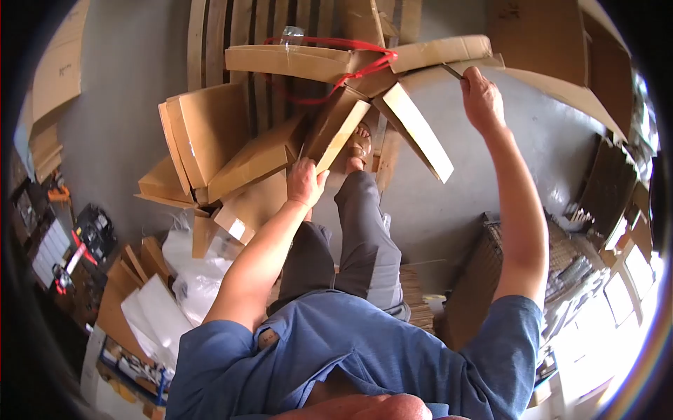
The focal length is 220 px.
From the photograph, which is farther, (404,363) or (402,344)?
(402,344)

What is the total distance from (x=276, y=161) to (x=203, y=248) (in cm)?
54.4

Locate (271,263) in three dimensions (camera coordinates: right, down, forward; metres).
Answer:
(-0.124, 0.111, 0.390)

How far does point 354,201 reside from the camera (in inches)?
23.57

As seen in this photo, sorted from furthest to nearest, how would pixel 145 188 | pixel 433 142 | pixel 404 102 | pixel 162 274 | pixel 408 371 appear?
pixel 162 274
pixel 145 188
pixel 433 142
pixel 404 102
pixel 408 371

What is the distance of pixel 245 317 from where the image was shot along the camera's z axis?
0.268 m

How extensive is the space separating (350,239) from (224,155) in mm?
577

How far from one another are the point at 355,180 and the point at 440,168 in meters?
0.266

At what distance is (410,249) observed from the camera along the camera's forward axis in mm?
1522

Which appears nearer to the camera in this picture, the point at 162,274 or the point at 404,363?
the point at 404,363

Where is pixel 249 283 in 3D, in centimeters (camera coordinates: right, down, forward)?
(-14.5, 12.9, 32.2)

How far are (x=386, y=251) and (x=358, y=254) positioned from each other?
0.071m

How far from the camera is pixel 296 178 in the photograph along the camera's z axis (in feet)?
1.662

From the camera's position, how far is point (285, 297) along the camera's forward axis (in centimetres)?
58.5

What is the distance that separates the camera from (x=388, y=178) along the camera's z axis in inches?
43.09

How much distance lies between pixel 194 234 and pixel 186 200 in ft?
0.451

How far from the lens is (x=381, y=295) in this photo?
0.494 meters

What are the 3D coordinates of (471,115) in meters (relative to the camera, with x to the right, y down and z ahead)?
(0.246, -0.164, 0.311)

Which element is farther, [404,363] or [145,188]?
[145,188]

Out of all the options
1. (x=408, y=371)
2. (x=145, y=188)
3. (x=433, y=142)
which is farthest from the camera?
(x=145, y=188)

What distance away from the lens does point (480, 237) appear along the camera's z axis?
1351 mm

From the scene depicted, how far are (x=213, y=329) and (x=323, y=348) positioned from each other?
150 millimetres

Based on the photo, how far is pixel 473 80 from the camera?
279 mm
